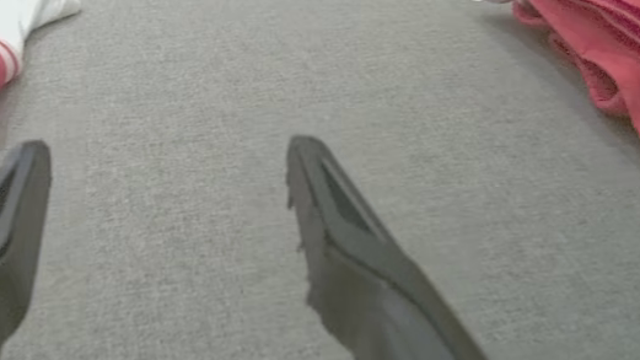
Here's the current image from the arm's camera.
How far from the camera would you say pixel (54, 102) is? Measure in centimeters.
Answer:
25.1 cm
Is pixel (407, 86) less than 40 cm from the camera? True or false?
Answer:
true
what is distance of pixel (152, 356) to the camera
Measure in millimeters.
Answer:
177 mm
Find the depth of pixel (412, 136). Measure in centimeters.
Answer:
26.5 cm
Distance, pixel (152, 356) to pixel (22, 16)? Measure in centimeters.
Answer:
20.8 cm
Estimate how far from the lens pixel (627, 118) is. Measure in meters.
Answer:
0.296 m
